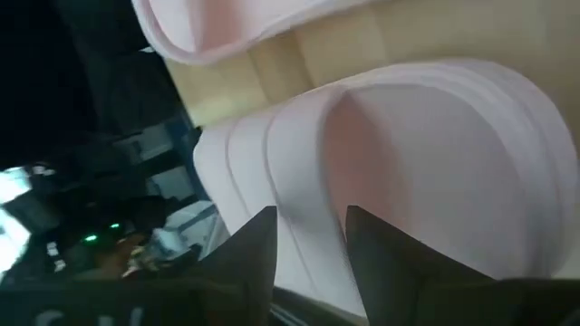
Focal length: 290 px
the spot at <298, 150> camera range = 10.4 centimetres
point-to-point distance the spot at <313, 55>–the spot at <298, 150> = 7.0 centimetres
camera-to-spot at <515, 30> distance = 8.6 centimetres
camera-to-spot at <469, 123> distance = 9.4 centimetres
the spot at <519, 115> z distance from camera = 8.3 centimetres
